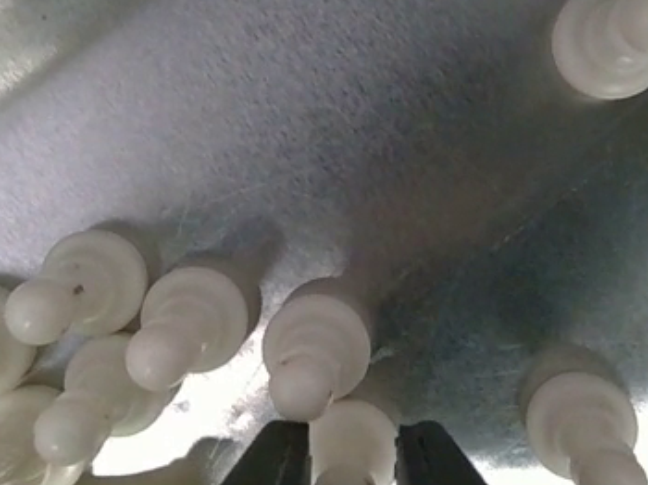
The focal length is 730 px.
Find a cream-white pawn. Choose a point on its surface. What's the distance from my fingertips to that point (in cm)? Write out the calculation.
Where the fingertips would meet: pixel (354, 469), depth ≈ 9.5 cm
Cream-white pawn: pixel (87, 289), depth ≈ 9.9 cm
Forward = object depth - fingertip depth = 9.9 - 9.5 = 0.4 cm
Right of the fingertips ≈ -3.6 cm
Down from the fingertips ≈ -2.3 cm
Total distance = √(forward² + right² + down²) = √(0.4² + (-3.6)² + (-2.3)²) = 4.3 cm
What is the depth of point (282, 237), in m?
0.109
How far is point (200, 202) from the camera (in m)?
0.110
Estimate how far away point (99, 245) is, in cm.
10.6
